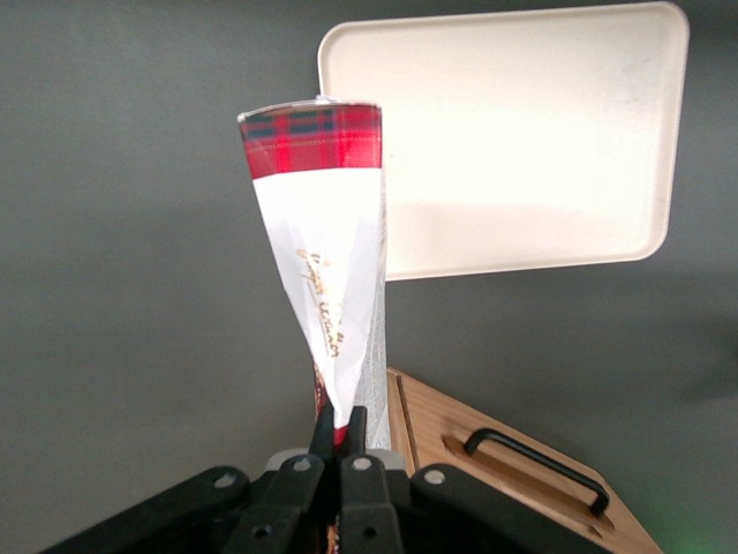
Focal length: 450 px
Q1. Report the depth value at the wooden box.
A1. 451 mm

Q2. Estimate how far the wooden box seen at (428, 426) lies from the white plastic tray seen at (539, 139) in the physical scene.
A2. 327 mm

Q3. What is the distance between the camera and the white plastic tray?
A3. 483 mm

